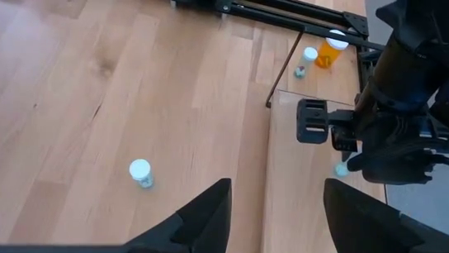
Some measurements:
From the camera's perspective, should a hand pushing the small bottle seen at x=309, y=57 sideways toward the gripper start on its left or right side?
Right.
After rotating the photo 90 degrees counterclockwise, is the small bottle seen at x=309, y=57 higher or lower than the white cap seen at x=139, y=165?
Higher.
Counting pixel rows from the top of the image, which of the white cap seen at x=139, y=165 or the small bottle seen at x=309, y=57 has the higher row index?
The white cap.
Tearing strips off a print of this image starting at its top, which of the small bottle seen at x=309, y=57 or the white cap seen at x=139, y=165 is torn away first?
The small bottle.
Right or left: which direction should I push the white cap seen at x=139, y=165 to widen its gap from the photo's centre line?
Left.
